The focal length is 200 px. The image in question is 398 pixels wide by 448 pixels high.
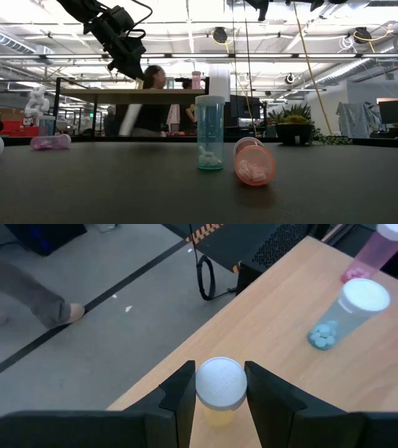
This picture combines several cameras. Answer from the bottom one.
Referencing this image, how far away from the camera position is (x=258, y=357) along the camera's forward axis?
6.62 inches

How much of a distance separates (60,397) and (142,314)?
2.298ft

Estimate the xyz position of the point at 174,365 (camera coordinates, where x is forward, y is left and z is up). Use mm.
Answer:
(168, 22, -23)

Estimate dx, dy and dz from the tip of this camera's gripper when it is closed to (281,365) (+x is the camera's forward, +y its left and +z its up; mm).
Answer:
(54, -56, -3)

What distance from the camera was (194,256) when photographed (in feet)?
5.38

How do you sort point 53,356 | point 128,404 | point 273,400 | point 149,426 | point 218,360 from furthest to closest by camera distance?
point 53,356
point 128,404
point 218,360
point 273,400
point 149,426

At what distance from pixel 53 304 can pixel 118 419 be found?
159.8 centimetres

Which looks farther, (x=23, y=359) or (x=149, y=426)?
(x=23, y=359)

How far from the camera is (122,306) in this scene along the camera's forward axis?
1.45m

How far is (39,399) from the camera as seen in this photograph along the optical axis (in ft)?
3.86

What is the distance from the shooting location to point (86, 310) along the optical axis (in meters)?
1.46

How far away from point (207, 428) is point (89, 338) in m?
1.42

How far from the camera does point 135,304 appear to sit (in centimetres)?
145.4

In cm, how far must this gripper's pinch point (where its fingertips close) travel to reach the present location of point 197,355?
6.3

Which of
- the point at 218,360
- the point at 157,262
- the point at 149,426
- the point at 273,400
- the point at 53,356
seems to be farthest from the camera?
the point at 157,262

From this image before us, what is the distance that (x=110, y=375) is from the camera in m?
1.22

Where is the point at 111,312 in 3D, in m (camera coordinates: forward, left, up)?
(1.434, 0.636, 0.185)

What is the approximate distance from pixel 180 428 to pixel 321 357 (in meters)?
0.14

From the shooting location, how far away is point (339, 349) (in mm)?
167

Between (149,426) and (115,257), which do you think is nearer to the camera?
(149,426)

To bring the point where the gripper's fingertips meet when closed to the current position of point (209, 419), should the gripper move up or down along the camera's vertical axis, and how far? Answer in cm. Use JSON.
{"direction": "down", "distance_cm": 4.0}

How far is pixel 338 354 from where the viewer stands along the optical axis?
0.17 m

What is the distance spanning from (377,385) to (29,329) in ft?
6.06

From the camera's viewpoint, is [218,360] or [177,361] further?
[177,361]

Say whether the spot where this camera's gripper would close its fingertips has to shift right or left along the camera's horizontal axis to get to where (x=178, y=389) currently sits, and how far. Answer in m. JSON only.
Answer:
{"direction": "left", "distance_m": 0.018}

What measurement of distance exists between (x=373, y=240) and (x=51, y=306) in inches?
62.59

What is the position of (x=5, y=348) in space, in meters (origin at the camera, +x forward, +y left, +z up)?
(1.348, 1.315, -0.068)
